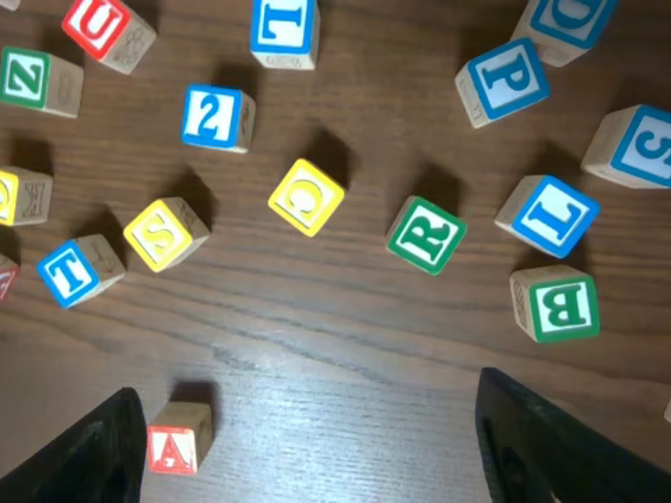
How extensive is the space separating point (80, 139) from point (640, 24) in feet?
1.022

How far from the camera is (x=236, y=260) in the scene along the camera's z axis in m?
0.268

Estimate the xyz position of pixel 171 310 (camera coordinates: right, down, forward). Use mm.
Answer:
(-103, 37, 275)

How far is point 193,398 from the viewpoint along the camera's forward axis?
0.283 meters

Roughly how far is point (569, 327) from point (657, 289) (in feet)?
0.212

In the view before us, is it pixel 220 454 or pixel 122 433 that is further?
pixel 220 454

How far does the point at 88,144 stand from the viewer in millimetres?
264

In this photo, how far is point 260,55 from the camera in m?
0.226

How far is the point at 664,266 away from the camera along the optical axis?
253 mm

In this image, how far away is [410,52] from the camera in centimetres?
24.6

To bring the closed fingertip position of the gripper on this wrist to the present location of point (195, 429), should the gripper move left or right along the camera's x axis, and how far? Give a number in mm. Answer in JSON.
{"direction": "left", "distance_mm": 72}

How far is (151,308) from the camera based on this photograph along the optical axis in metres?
0.276

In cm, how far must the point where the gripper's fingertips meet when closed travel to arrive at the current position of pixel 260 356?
18.7

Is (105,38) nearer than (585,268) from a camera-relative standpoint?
Yes

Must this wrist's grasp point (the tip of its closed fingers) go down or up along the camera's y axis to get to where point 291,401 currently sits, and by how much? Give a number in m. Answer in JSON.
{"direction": "down", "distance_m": 0.058}

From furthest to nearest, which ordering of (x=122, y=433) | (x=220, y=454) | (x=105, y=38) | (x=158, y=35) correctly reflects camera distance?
(x=220, y=454), (x=158, y=35), (x=105, y=38), (x=122, y=433)

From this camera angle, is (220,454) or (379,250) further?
(220,454)

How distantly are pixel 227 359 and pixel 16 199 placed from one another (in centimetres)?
15.4

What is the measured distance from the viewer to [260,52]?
221mm

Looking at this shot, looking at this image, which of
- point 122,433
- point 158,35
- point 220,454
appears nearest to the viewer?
point 122,433

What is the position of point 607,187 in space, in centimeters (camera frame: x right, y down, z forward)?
(14.2, -3.3, 24.9)

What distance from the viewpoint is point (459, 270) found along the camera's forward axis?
0.260 m

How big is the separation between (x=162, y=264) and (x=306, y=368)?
4.14 inches

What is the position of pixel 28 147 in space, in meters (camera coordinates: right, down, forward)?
(-0.192, -0.065, 0.266)

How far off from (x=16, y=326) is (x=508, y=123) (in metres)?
0.328

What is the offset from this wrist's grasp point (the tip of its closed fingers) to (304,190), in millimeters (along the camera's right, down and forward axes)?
(-8, -65, 134)

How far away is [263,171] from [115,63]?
100 mm
